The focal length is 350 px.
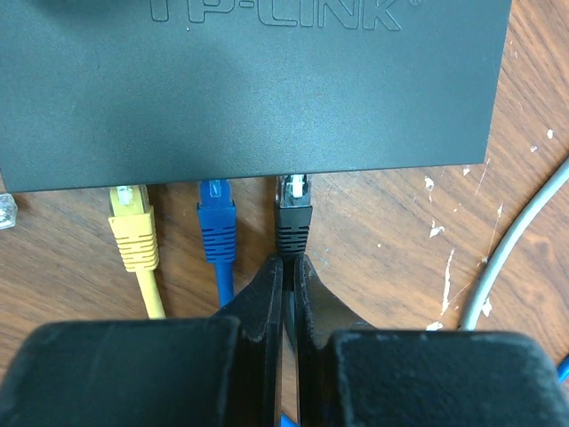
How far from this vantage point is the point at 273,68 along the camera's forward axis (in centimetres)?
10.2

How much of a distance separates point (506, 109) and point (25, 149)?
0.183 metres

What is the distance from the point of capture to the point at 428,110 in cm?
11.9

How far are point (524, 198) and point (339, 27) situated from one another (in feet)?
0.444

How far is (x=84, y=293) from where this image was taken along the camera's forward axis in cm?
13.5

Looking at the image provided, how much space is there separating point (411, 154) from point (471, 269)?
0.094 m

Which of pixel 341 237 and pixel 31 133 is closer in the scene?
pixel 31 133

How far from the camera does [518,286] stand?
0.642 feet

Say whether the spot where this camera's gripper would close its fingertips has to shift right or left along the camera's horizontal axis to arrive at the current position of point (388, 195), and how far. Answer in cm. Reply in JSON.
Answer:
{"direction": "right", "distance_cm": 4.5}

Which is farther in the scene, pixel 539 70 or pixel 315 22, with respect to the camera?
pixel 539 70

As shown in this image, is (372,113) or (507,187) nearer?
(372,113)

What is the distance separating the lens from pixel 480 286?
0.600ft

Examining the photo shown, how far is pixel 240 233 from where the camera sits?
144 mm

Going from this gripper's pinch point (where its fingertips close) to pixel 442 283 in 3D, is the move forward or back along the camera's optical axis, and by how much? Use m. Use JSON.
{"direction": "forward", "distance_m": 0.031}

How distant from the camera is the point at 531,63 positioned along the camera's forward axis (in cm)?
15.2

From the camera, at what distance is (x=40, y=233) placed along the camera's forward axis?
125mm

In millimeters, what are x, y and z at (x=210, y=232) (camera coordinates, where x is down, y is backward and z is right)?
(5, -126, -29)

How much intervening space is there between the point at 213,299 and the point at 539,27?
0.181 meters

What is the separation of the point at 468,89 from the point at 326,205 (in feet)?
0.221

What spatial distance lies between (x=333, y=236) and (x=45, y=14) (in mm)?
121

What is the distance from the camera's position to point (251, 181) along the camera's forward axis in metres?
0.138

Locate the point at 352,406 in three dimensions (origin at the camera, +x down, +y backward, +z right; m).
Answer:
(0.016, -0.030, 0.005)

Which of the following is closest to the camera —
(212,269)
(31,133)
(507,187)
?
(31,133)

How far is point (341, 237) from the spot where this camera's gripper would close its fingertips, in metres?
0.027

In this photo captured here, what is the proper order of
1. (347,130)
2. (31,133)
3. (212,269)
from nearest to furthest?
(31,133) < (347,130) < (212,269)

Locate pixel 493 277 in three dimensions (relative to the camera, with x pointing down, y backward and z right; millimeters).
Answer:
(30, -180, 105)

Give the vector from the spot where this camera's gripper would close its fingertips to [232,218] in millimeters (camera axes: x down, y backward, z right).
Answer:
(-18, 23, -20)
